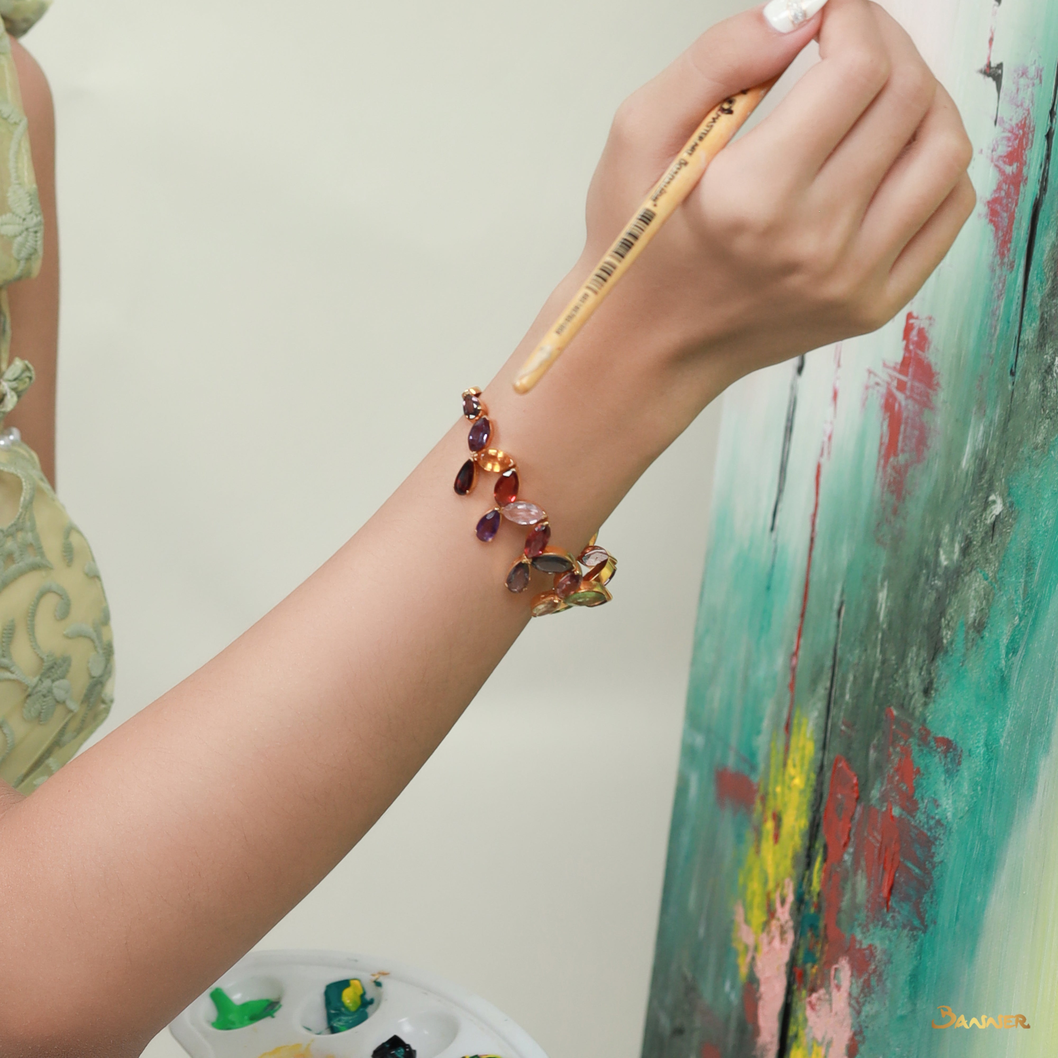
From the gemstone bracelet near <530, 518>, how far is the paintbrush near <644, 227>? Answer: 3.4 inches
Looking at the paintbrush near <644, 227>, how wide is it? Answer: 0.3 inches
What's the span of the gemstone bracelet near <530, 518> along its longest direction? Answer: 2.6 inches
